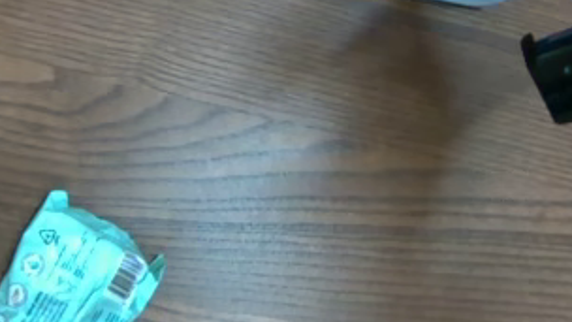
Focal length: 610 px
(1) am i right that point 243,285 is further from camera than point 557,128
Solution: no
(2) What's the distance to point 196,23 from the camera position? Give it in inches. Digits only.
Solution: 14.6
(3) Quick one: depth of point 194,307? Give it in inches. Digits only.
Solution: 14.0
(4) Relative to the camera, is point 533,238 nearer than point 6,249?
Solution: no
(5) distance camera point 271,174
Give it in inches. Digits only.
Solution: 14.8
